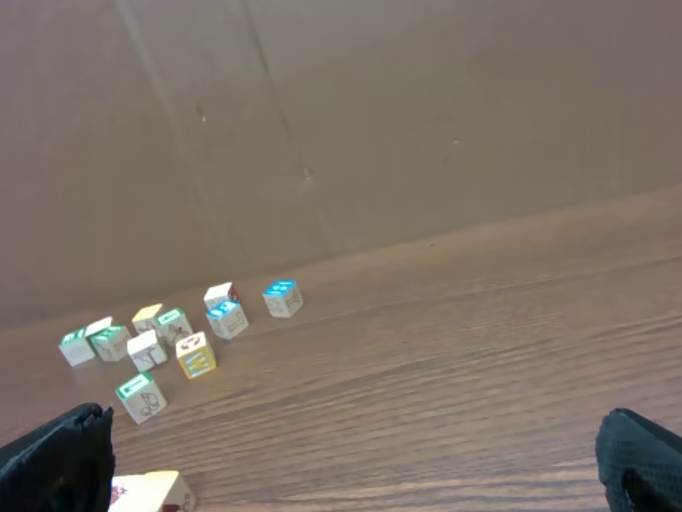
1. Roughly how far is the spot at (500, 187) from the spot at (534, 460) in the actual scene? (Unit: cm)
37.3 cm
2. The spot at (456, 290) closer than 100 cm to the lens?
yes
3. Please determine whether the spot at (505, 397) is closer to the camera than the spot at (534, 460).
no
